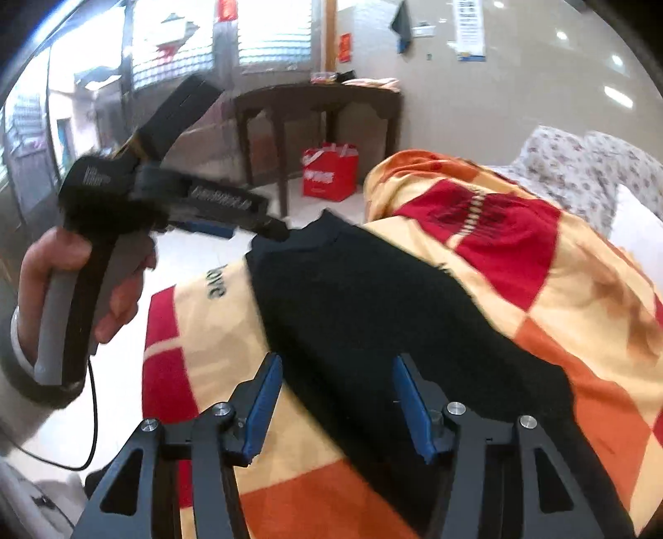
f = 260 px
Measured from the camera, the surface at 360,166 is 183 centimeters away.
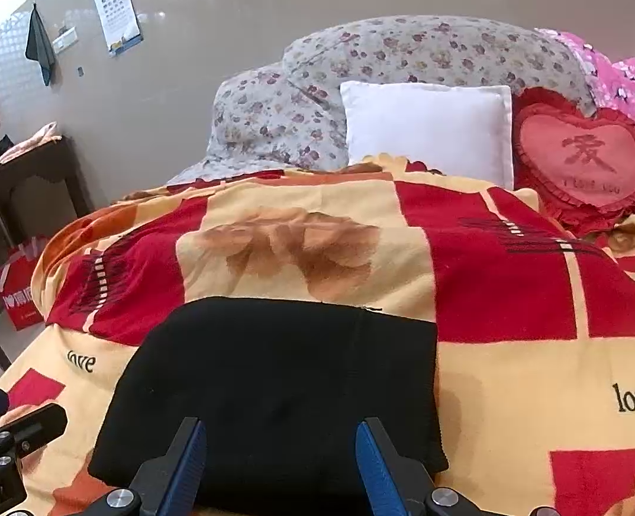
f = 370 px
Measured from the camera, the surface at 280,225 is 36 centimeters away.
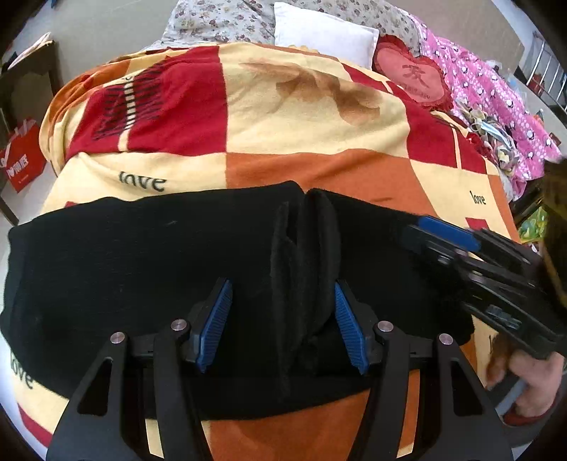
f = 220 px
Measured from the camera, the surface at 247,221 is 14 centimeters away.
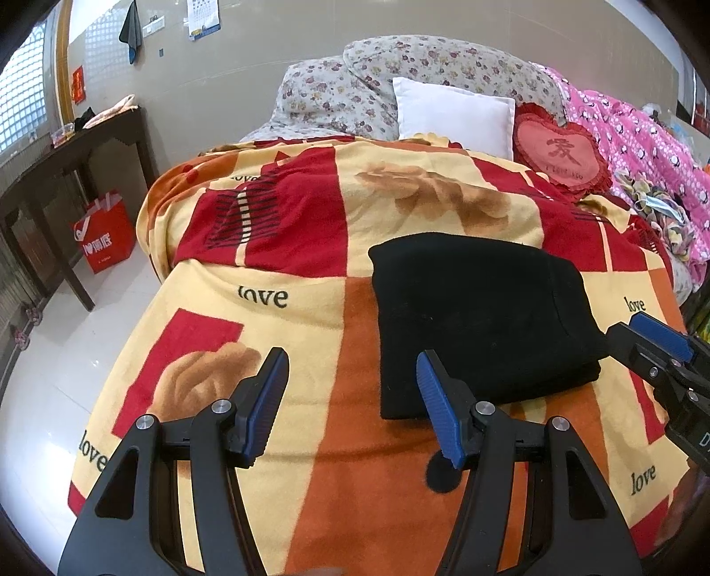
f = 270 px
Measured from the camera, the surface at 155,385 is 19 centimeters away.
